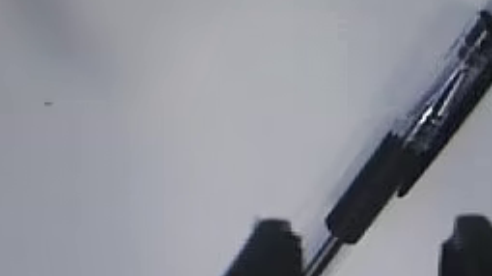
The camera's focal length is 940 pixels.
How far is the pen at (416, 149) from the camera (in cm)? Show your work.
Actual size ~ 1.3 cm
Opposite edges: (390, 130), (432, 161)
Size in pixels = sqrt((432 - 390)**2 + (161 - 130)**2) = 52 px
Depth = focal length * actual size / size in pixels = 940 * 1.3 / 52 = 23.5 cm
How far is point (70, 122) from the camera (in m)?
0.255
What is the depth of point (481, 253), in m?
0.104
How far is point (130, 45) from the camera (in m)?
0.246
